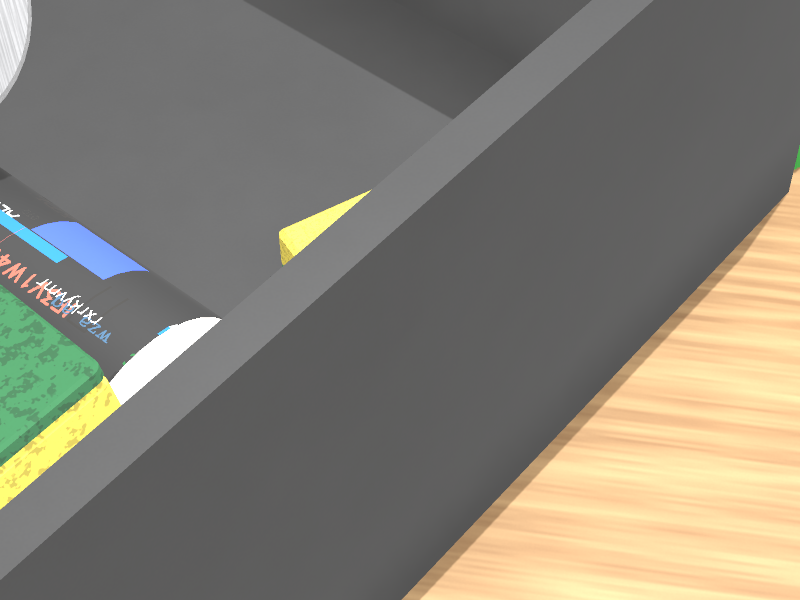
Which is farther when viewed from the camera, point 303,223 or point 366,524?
point 303,223

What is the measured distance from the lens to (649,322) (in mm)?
590

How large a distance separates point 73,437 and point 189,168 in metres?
0.216

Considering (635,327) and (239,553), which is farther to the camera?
(635,327)

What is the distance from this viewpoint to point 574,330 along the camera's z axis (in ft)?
1.753

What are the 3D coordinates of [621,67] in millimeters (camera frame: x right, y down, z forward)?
(59, -62, 460)

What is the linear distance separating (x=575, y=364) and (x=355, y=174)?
13.9cm

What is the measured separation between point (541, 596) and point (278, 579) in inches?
4.46

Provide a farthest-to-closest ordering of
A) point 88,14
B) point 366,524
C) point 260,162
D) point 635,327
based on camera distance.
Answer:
point 88,14, point 260,162, point 635,327, point 366,524

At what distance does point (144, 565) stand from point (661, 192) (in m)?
0.222

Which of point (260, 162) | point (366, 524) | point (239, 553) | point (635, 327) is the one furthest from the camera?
point (260, 162)

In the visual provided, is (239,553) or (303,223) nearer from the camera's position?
(239,553)

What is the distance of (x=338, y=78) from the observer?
681 mm

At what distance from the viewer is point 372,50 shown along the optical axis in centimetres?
69.2

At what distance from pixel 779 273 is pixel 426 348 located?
0.693 feet

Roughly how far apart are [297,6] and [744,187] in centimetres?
21.4

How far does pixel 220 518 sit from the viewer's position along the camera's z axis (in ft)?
1.334

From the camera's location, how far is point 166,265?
61.9 centimetres

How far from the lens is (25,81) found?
68.2cm

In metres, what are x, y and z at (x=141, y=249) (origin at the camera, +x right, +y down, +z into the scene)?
(-0.094, -0.018, 0.624)

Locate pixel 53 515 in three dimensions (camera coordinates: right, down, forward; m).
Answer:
(-0.071, 0.044, 0.353)

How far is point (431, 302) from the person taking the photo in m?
0.440

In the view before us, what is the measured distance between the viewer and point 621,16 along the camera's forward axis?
0.451 meters
